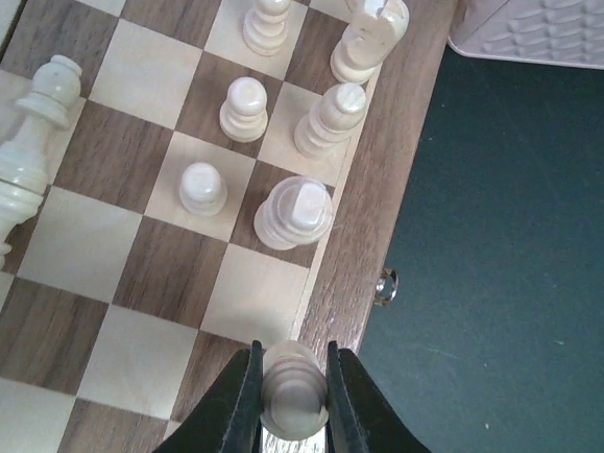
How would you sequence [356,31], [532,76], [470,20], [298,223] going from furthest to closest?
1. [532,76]
2. [470,20]
3. [356,31]
4. [298,223]

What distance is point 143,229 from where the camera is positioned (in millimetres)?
134

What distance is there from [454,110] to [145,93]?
131 mm

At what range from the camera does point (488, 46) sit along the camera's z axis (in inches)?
7.15

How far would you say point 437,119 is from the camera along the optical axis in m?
0.184

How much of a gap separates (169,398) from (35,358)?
0.141 ft

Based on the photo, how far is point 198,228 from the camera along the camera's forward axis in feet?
0.451

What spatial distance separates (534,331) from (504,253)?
0.038 m

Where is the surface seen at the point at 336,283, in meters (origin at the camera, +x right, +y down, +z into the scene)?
(0.012, 0.020, 0.146)

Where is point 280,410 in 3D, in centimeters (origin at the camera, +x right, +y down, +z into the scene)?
(-0.3, 2.9, 6.3)

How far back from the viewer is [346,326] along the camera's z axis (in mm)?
145

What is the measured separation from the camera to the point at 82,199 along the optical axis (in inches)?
5.15

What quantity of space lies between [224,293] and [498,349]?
0.125m

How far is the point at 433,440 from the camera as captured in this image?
0.172 metres

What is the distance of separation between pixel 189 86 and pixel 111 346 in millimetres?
90

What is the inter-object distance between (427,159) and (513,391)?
0.110 meters

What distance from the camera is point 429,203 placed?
18.0 cm

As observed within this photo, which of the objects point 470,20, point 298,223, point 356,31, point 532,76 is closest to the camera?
point 298,223

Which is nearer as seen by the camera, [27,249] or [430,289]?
[27,249]

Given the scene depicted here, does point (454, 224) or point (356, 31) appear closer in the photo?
point (356, 31)

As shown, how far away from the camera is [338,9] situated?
0.501 feet

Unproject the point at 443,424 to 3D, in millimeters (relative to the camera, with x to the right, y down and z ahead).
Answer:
(60, 84, 174)

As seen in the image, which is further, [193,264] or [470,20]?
[470,20]
